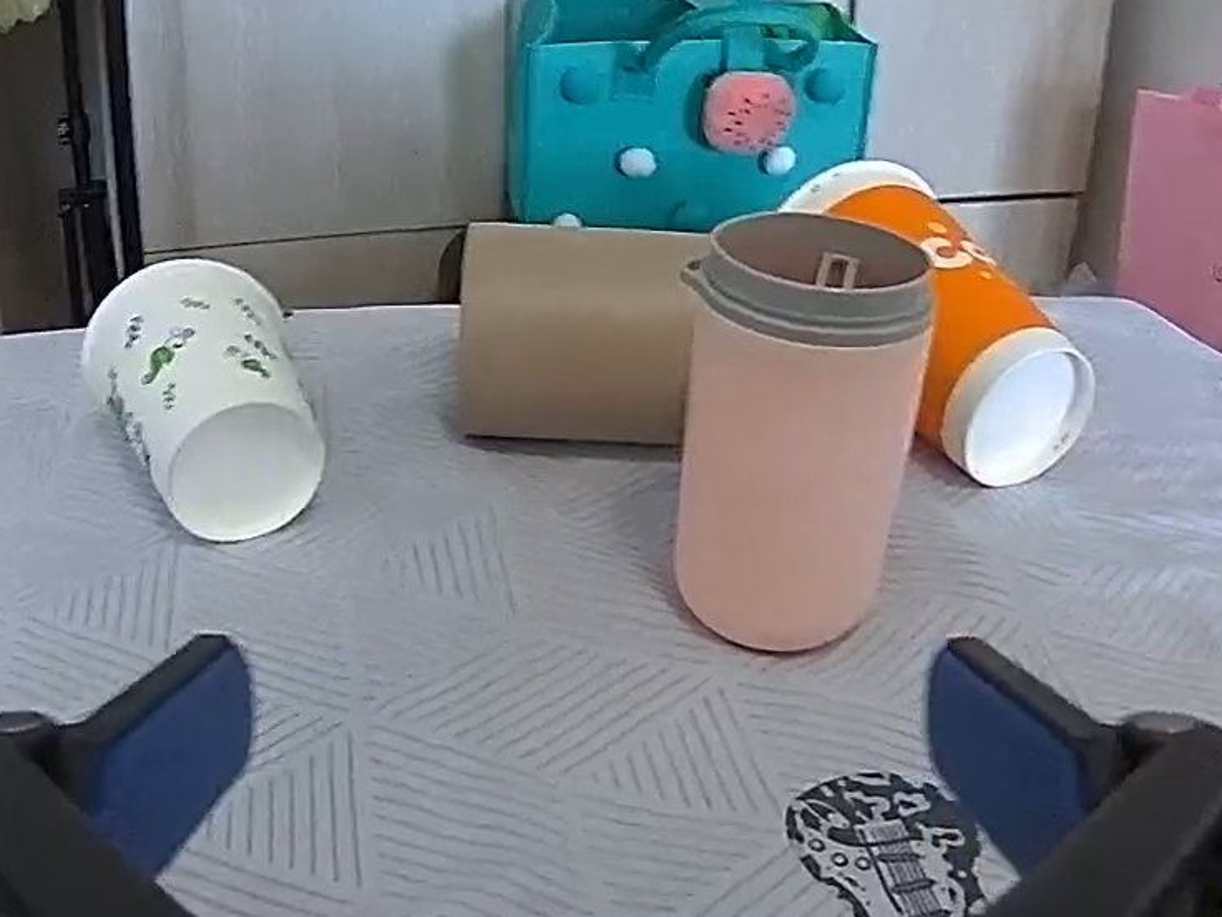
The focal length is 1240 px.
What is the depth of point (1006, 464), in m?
0.423
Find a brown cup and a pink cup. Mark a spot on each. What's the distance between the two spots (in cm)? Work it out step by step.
Brown cup: at (573, 353), depth: about 40.5 cm
Pink cup: at (796, 437), depth: about 30.1 cm
Difference in the image plane: about 5.9 cm
Depth difference = 40.5 - 30.1 = 10.4 cm
Straight-line distance = sqrt(difference in the image plane^2 + depth difference^2) = sqrt(5.9^2 + 10.4^2) = 12.0 cm
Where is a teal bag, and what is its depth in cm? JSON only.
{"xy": [684, 122], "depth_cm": 94.9}
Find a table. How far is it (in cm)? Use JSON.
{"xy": [497, 668], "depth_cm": 32.6}
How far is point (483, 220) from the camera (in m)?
1.146
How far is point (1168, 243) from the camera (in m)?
1.096
